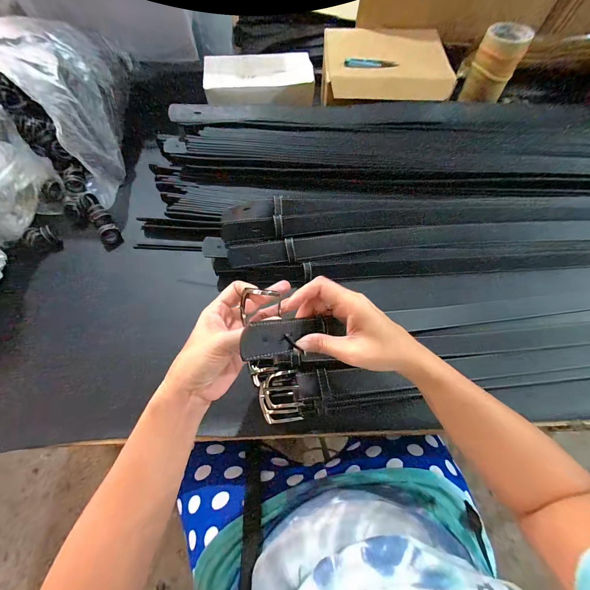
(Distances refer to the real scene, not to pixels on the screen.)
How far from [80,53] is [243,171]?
31.6 cm

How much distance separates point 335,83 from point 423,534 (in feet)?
2.212

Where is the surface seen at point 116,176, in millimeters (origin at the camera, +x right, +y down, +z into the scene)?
(-332, -221, 505)

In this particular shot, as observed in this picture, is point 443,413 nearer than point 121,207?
Yes

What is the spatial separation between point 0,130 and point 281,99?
0.485m

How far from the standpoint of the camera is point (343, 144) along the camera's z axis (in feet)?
1.817

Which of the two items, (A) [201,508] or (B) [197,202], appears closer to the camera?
(A) [201,508]

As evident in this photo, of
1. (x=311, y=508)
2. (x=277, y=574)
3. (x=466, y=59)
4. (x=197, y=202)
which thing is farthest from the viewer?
(x=466, y=59)

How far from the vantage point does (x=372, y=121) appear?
537mm

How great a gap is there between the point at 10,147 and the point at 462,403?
0.719 metres

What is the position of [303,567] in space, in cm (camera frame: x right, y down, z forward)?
(0.8, 27.1, 27.0)

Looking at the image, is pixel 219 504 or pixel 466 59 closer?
pixel 219 504

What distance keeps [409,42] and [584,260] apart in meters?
0.790

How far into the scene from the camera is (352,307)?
0.256 meters

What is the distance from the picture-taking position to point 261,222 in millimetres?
412

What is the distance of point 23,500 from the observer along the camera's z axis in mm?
979

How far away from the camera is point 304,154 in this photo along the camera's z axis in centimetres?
54.7

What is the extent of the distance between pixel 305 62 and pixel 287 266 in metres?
0.470

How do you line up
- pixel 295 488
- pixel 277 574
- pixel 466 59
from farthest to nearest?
pixel 466 59 → pixel 295 488 → pixel 277 574

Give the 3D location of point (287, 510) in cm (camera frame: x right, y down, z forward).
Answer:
(-1.1, 29.2, 36.7)

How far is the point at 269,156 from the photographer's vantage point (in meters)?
0.533

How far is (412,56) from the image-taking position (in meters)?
0.521

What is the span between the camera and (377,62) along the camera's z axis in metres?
0.510
